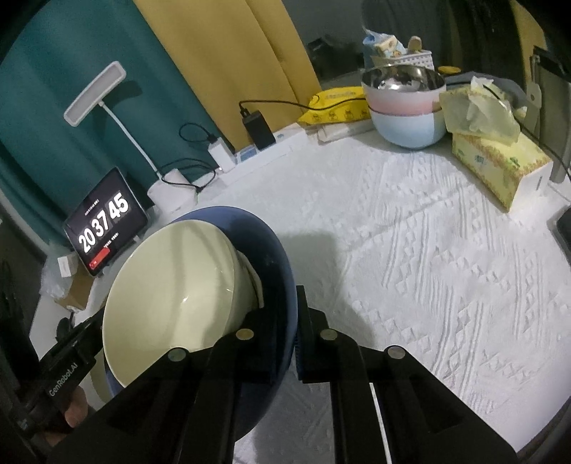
What is the depth value of the shiny metal-lined pink-and-blue bowl at (407, 107)?
0.189m

How far is the white cloth table cover at (410, 257) away from the shiny metal-lined pink-and-blue bowl at (407, 107)?
0.166m

What's the depth of the white cloth table cover at (410, 257) in this frame?
0.173m

How far into the scene is the surface at (434, 145), counting from the camera?
0.239m

How far is the surface at (130, 297) from where the picture was taken?
0.136m

What distance is the surface at (288, 154) from the camera at?
0.386m

i need the depth for the surface at (167, 215)
0.428m

